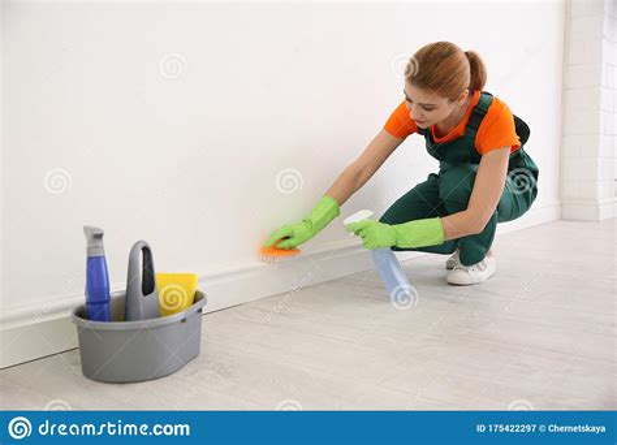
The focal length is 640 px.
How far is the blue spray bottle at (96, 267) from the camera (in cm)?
97.4
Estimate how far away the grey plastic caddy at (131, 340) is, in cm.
94.3
